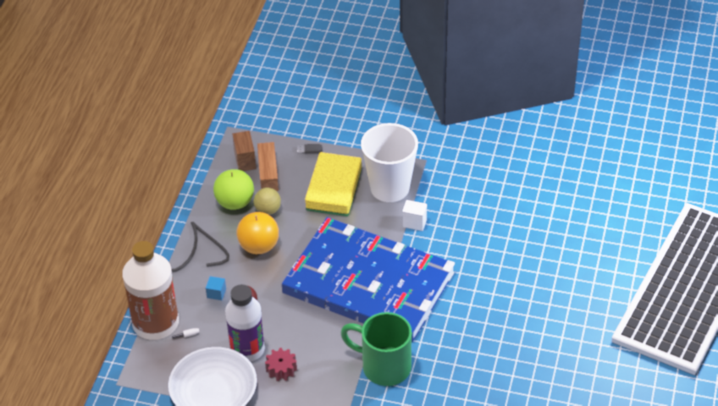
the mug located at x=383, y=348 further than 1 m from cam
Answer: Yes.
How far away does the spot at pixel x=538, y=90 sit from the point where this was shot?
Answer: 2.74 m.
Please tell me the depth of the spot at pixel x=712, y=286 as seen from the camera.
Answer: 2.47 m.
how about the block located at x=244, y=150, is it farther than 1.2 m from the camera
Answer: Yes.
Compute the depth of the cup located at x=389, y=160 in camera coordinates.
Answer: 2.64 m.
